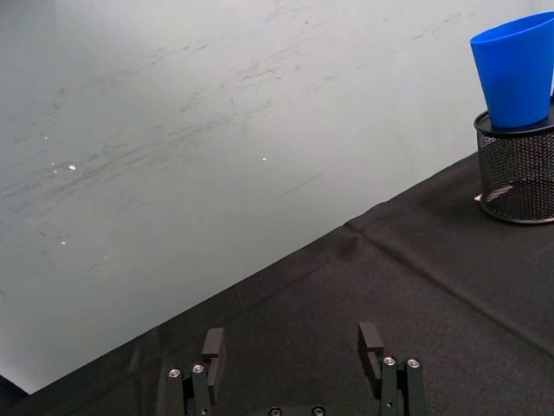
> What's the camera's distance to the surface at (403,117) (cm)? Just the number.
78.2
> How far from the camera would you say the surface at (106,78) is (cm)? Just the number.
56.1
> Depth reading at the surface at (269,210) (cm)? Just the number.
73.4
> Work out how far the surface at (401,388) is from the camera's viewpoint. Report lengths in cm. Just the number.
14.1
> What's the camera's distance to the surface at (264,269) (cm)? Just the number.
42.4
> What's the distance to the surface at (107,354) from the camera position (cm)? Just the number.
39.1
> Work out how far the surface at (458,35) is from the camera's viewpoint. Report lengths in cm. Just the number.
76.9
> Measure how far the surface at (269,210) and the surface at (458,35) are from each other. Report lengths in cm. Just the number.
58.5
